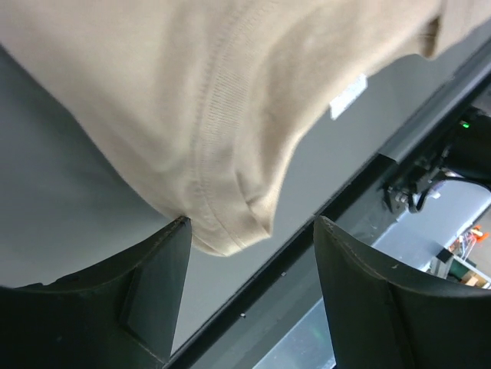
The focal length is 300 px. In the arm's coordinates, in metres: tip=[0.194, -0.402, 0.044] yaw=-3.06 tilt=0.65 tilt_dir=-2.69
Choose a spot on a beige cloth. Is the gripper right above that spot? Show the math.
Beige cloth: pixel (198, 95)
Where the gripper would land: (241, 213)
Gap right in the image ≈ -0.012 m
Gap up in the image ≈ 0.062 m
Image right, in the arm's axes = (cos(yaw), sin(yaw)) = (cos(-3.06), sin(-3.06)) = (-0.997, -0.082)
Image up, in the arm's axes = (-sin(yaw), cos(yaw)) = (0.082, -0.997)
Move = gap right × image right + gap up × image up = -0.012 × (-0.997, -0.082) + 0.062 × (0.082, -0.997) = (0.017, -0.061) m
Target = tip + move = (0.194, -0.402) + (0.017, -0.061) = (0.211, -0.463) m
Length of the move = √(0.017² + (-0.061)²) = 0.063 m
Lined up (within 0.02 m)? 0.063 ≥ 0.02, so no
